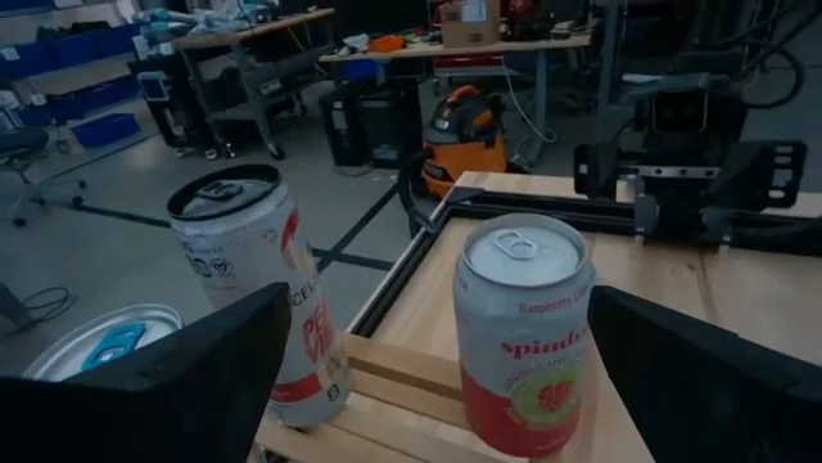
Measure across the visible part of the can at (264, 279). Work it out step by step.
Real size ≈ 15.9 cm
Edges: (214, 172), (330, 418)
Size in pixels = √((330 − 214)² + (418 − 172)²) = 272 px
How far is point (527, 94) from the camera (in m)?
3.450
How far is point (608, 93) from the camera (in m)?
2.371
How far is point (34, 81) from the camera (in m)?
4.090
